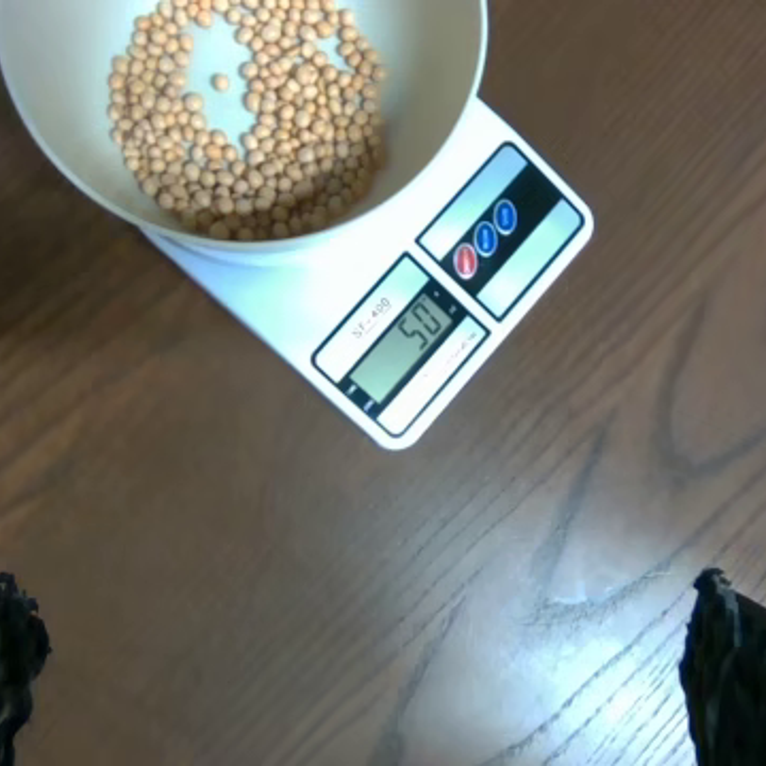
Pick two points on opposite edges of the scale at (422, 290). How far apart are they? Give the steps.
Actual span ≈ 15.0 cm
Edge pixels: (273, 347), (487, 107)
Span in pixels = √((487 - 273)² + (347 - 107)²) = 322 px
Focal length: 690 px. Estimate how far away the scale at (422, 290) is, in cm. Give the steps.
Depth = focal length · actual span / span in pixels = 690 · 15.0 / 322 = 32.1 cm
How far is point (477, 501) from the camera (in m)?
0.332
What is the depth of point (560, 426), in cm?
33.8
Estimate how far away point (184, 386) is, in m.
0.323
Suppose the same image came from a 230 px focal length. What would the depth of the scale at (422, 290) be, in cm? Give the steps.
Depth = focal length · actual span / span in pixels = 230 · 15.0 / 322 = 10.7 cm
